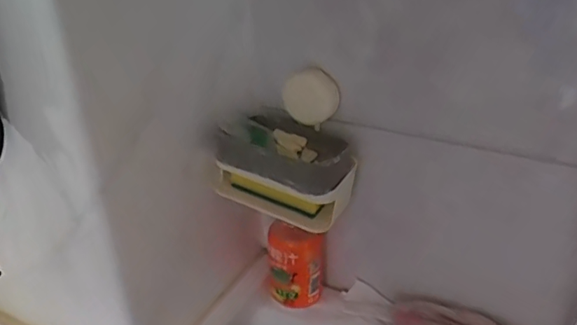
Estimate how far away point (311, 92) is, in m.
0.532
